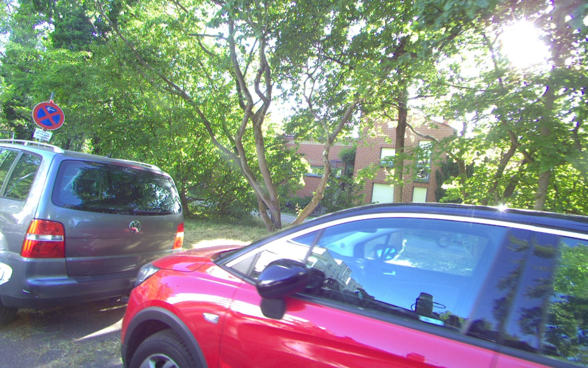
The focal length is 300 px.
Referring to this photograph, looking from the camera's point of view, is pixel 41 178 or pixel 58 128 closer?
pixel 41 178

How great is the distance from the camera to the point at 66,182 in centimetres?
263

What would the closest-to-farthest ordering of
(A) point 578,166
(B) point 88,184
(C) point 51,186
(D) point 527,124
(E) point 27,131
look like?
(C) point 51,186 → (B) point 88,184 → (A) point 578,166 → (D) point 527,124 → (E) point 27,131

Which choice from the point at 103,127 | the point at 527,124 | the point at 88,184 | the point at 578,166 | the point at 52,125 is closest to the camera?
the point at 88,184

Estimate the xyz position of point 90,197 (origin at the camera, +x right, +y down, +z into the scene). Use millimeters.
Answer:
(-1921, 45, 2828)

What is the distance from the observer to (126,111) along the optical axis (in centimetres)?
825

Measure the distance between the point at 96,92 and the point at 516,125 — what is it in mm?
8296

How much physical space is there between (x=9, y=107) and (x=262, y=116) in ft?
42.2

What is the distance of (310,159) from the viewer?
2431 centimetres

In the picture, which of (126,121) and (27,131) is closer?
(126,121)

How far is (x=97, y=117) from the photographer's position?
7.81 m

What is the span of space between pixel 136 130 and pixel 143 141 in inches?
32.4

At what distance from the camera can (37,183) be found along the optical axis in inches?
100

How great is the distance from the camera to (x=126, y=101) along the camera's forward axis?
8.73 metres

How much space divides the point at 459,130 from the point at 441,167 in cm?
71

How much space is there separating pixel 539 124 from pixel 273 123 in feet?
38.9

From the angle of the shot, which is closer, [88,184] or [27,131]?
[88,184]

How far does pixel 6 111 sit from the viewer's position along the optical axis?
12.9m

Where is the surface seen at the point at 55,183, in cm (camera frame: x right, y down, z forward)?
(-206, -7, 259)

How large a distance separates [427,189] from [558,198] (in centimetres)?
1044

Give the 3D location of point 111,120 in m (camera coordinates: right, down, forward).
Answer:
(-5.28, -1.97, 8.65)

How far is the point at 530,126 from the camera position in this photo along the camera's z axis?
3.81m

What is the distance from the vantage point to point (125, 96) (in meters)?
9.68
